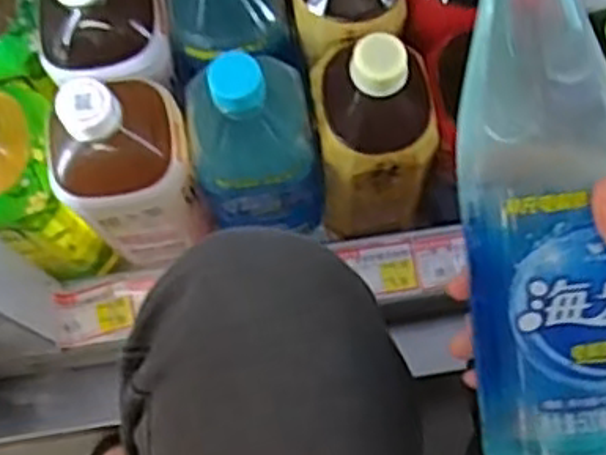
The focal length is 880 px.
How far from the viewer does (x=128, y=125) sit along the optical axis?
1.677ft

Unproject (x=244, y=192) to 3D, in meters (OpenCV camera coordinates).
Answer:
(-0.036, -0.022, 0.555)

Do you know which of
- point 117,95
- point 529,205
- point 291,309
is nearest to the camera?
point 529,205

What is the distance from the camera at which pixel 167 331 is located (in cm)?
37.1

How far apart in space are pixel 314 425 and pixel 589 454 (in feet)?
0.339

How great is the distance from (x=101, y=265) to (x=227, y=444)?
1.191 feet

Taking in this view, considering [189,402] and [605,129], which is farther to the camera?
[189,402]

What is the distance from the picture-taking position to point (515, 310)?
11.99 inches

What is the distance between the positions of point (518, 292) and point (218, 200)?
0.966ft

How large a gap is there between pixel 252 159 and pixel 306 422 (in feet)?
0.752

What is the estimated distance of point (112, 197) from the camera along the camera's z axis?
53.6cm

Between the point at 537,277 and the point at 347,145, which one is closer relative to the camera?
the point at 537,277

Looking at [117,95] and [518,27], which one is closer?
[518,27]

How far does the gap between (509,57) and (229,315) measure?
14.9 cm

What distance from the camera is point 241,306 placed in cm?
35.6

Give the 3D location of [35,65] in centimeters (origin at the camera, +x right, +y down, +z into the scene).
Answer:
(-16.9, -10.2, 57.1)

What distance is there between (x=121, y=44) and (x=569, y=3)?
0.318m

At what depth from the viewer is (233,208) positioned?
57.1cm

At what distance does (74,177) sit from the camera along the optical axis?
0.524m

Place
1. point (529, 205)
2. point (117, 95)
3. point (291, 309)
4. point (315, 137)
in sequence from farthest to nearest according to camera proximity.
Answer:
point (315, 137)
point (117, 95)
point (291, 309)
point (529, 205)

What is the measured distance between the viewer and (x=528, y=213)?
301mm

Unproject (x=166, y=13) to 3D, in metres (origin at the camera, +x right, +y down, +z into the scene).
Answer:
(-0.087, -0.136, 0.567)

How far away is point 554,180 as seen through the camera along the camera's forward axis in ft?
1.024
